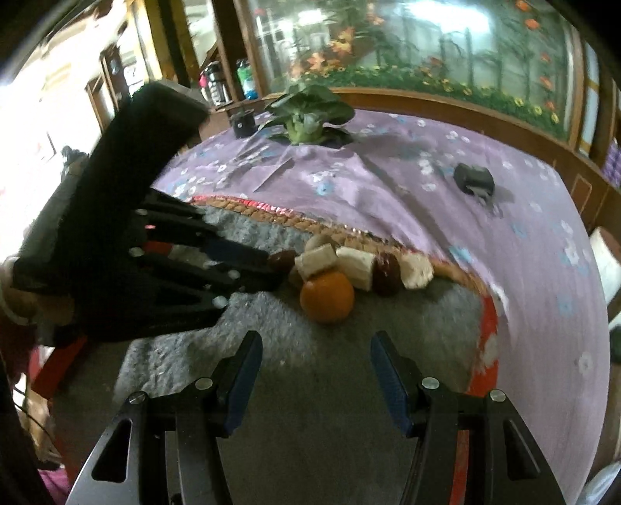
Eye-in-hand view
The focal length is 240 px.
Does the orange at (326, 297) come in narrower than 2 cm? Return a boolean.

False

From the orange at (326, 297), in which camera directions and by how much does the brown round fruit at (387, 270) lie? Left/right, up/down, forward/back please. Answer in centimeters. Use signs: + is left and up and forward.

[-4, 2, 1]

